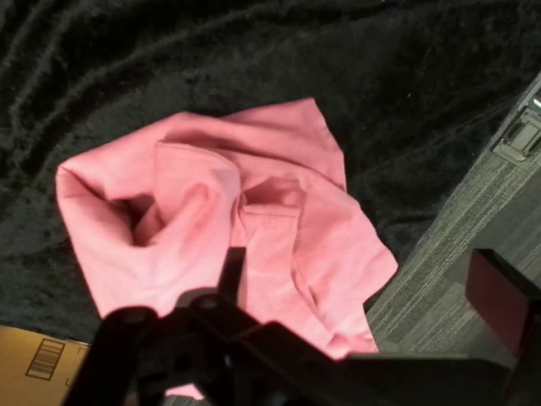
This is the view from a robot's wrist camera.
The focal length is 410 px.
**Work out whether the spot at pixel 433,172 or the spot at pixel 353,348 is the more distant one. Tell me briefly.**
The spot at pixel 353,348.

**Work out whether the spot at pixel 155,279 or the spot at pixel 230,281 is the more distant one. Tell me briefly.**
The spot at pixel 155,279.

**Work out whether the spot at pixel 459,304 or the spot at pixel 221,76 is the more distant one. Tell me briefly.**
The spot at pixel 459,304.

